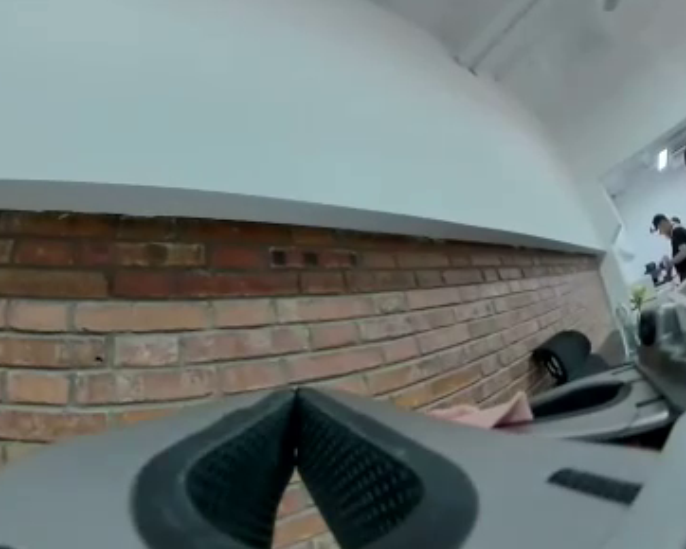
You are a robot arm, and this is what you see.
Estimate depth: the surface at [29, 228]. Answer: 31.4cm
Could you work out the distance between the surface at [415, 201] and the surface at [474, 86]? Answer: 148.6cm
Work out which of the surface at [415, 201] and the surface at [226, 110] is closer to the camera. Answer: The surface at [226, 110]
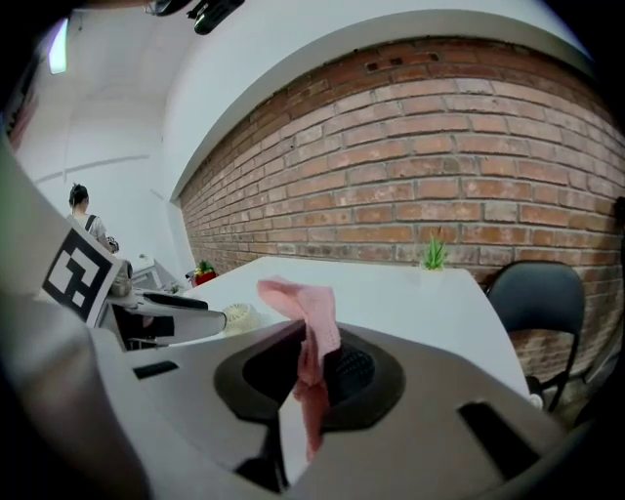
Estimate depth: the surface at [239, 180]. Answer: 69.2cm
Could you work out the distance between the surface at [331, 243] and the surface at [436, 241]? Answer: 31.5cm
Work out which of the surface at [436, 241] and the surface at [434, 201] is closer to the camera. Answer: The surface at [436, 241]
